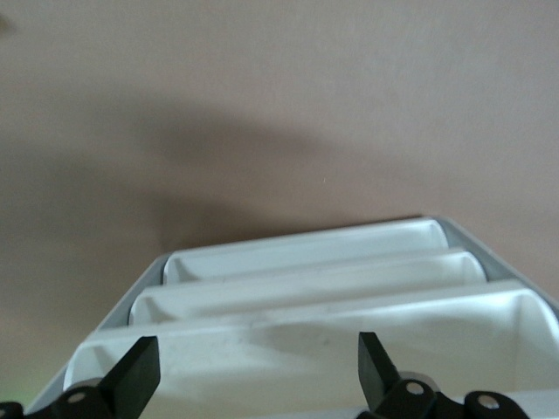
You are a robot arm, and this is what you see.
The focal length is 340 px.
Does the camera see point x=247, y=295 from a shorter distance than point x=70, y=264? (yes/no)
yes
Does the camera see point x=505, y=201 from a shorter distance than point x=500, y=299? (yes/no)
no
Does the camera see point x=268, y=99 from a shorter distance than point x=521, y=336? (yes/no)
no
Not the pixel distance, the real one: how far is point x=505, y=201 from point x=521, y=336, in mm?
173 millimetres
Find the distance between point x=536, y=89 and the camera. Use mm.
284 millimetres
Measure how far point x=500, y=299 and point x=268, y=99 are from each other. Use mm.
223 millimetres
